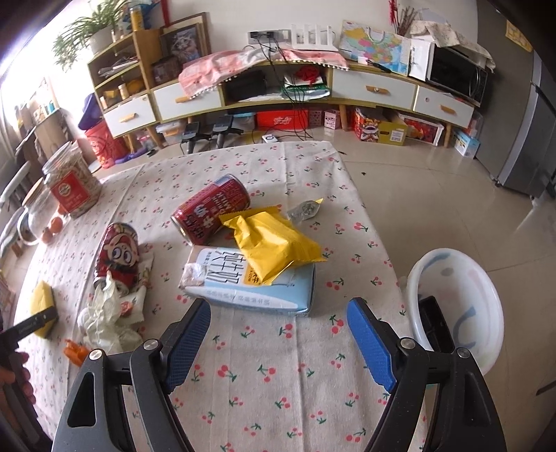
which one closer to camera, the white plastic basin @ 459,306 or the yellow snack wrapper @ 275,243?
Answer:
the yellow snack wrapper
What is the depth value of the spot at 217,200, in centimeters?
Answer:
22.4 centimeters
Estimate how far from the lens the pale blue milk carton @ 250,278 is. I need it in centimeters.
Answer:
17.4 centimeters
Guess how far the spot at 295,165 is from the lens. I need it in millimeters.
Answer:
321 millimeters
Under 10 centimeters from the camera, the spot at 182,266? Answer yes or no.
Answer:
no
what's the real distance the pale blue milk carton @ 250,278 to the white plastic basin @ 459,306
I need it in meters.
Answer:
0.352 meters
